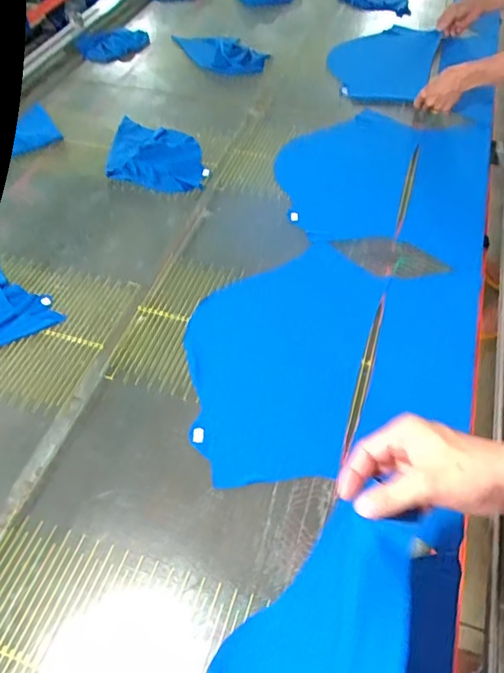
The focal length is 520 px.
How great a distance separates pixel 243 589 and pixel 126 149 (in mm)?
949

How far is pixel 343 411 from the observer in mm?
816

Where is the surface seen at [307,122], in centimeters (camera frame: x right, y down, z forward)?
(13.7, -53.2, 129.1)

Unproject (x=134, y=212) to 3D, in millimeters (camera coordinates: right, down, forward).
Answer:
(-237, -251, 1050)

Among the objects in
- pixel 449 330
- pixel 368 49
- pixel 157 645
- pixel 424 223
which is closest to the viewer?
pixel 157 645

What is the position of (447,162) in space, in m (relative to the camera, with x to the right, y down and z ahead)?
(0.467, -0.415, 1.240)

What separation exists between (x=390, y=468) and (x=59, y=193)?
0.94 meters

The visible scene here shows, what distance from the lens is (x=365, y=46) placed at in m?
1.47

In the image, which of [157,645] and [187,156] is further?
[187,156]

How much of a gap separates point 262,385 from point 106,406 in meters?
0.24

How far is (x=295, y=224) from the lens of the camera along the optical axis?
3.362 feet

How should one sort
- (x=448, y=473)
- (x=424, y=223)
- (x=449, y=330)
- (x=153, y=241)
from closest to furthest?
(x=448, y=473)
(x=449, y=330)
(x=153, y=241)
(x=424, y=223)

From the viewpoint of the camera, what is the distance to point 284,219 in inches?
39.65

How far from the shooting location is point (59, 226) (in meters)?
1.04

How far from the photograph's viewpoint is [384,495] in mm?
417

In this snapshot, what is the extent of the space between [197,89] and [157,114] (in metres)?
0.12

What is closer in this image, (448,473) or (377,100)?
(448,473)

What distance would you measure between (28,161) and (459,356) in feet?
3.35

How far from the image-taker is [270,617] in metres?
0.58

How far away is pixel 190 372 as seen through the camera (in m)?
0.79

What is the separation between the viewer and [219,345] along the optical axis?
32.31 inches

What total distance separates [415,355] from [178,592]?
524 millimetres

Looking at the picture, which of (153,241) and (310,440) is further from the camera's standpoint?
(153,241)
